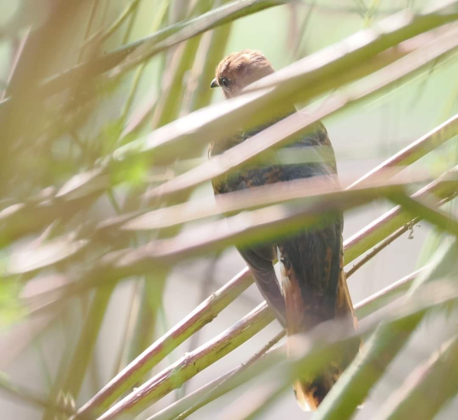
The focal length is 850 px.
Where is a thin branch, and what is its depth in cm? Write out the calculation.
Location: (169, 342)
Endpoints: (78, 412), (250, 275)
Size in the image = √((250 - 78)² + (412 - 275)²) = 220 px
True size ≈ 13.0 cm
Distance from the camera = focal length × true size / size in the image = 850 × 13.0 / 220 = 50.2 cm
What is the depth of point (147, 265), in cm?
33.0
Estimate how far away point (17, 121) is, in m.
0.34
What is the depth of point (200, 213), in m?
0.34
